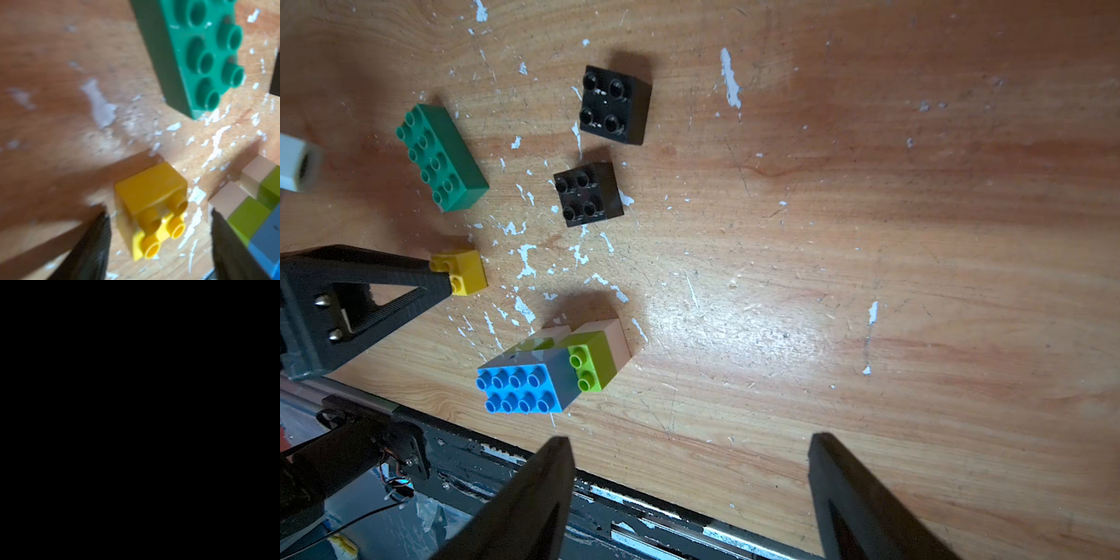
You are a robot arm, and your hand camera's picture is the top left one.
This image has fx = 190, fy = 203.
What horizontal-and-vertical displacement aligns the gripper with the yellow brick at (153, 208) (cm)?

For a straight-on approach to the yellow brick at (153, 208), shift the end effector 0.1 centimetres to the left and 1.7 centimetres up.

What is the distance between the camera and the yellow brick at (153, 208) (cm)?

The depth of the yellow brick at (153, 208) is 8.2 centimetres.

